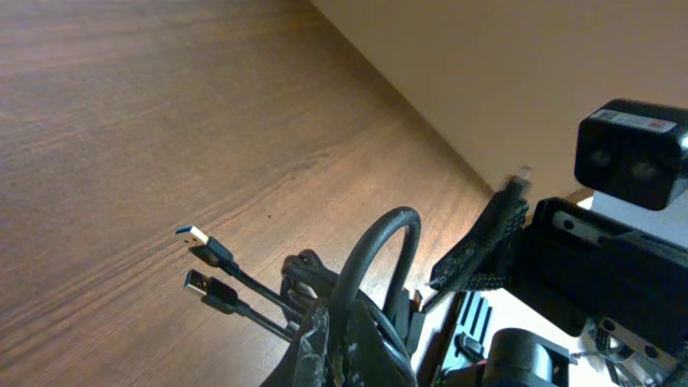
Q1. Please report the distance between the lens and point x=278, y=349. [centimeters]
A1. Somewhere near 37.6 centimeters.

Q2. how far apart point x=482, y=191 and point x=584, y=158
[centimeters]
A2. About 67.3 centimeters.

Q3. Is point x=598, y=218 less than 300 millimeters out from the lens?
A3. Yes.

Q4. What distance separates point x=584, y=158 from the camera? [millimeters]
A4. It's 183 millimeters away.

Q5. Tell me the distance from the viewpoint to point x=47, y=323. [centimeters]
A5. The camera is 28.5 centimeters from point x=47, y=323.

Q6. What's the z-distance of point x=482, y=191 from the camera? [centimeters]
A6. Somewhere near 82.6 centimeters.

